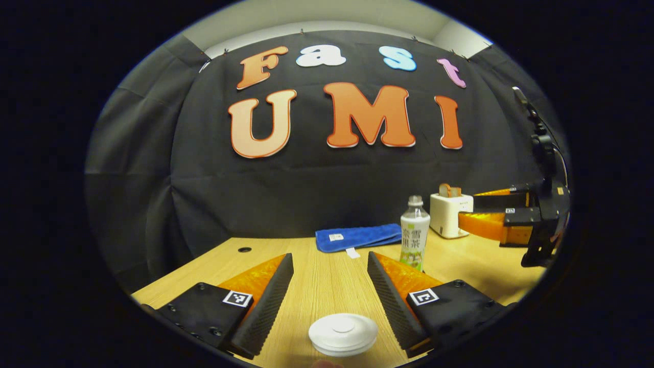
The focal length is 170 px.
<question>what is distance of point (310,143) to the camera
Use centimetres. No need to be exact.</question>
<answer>It's 59 centimetres away.</answer>
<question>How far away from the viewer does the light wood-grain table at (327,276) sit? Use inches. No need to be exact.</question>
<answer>It's roughly 15 inches from the lens.</answer>
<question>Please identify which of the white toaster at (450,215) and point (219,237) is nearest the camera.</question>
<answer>The white toaster at (450,215) is closer.</answer>
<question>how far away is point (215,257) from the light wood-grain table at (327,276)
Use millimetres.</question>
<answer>I get 405 millimetres.</answer>
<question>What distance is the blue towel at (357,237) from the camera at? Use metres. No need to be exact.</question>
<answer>It's about 0.56 metres away.</answer>
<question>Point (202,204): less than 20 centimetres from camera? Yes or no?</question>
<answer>No</answer>
